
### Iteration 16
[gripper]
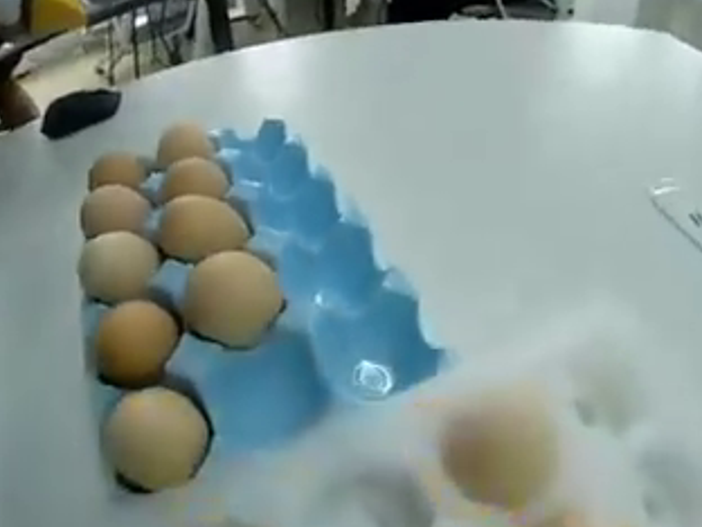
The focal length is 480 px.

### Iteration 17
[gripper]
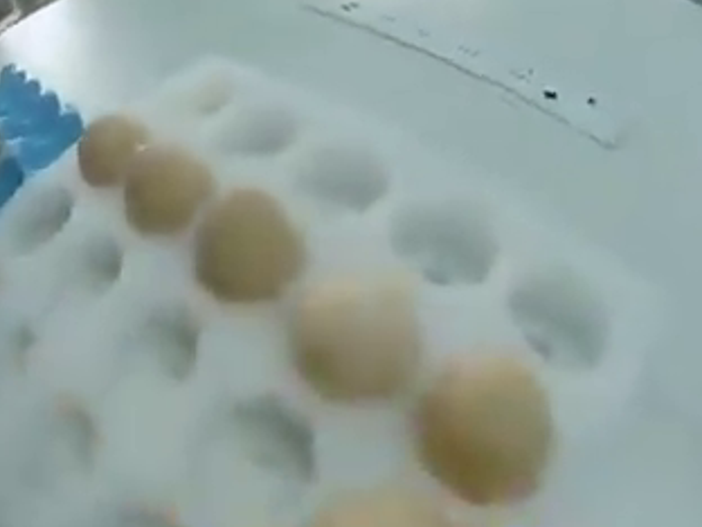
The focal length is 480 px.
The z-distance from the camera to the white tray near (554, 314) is sixteen centimetres.
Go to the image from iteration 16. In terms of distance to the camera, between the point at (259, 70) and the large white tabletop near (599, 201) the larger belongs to the point at (259, 70).
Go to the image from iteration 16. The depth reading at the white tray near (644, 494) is thirteen centimetres.
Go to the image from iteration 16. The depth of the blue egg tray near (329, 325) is twenty centimetres.
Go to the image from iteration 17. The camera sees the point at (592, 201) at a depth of twenty-four centimetres.
